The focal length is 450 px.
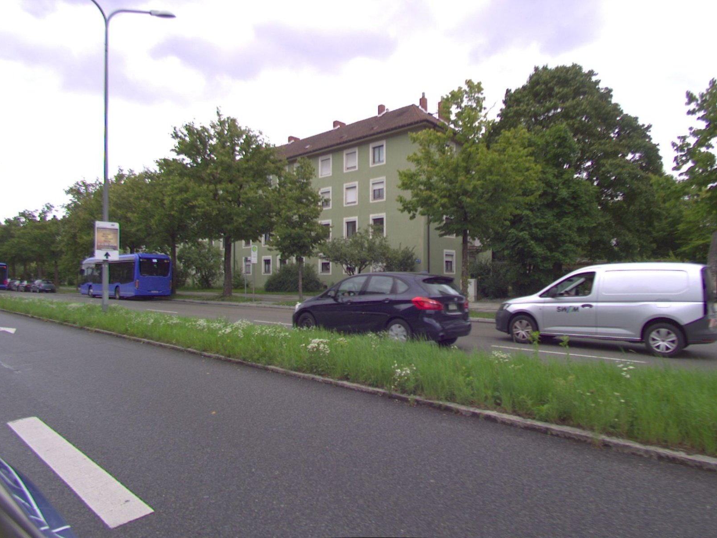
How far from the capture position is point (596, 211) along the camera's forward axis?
72.5 feet

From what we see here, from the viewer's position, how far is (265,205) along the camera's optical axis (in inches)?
1096

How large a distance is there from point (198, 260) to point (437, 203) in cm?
3698

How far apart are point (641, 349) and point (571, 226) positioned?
547 inches

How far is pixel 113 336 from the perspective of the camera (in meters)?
11.0

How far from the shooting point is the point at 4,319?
16961mm

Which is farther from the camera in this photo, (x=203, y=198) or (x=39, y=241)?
(x=39, y=241)

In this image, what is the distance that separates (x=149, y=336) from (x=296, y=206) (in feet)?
52.4

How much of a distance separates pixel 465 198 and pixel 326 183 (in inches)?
1059

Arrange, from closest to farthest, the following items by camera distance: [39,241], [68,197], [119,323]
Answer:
[119,323] < [68,197] < [39,241]

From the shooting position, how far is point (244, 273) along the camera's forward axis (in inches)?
1974

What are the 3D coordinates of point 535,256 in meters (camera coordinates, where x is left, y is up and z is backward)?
(-8.41, 0.56, -20.81)

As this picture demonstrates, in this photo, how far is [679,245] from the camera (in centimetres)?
4320

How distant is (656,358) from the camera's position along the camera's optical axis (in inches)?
317

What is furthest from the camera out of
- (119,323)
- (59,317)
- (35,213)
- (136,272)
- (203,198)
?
(35,213)

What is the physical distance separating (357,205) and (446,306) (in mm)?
30938

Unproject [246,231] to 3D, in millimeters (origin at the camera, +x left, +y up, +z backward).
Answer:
(6936, 2253, -28135)

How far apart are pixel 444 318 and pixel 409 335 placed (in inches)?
36.1

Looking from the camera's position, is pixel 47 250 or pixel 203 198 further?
pixel 47 250

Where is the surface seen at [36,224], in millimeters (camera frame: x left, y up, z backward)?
(45497, 6160, -65560)

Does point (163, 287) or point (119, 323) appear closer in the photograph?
point (119, 323)

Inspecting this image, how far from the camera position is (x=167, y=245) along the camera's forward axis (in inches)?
1455

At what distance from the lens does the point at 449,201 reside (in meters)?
16.0
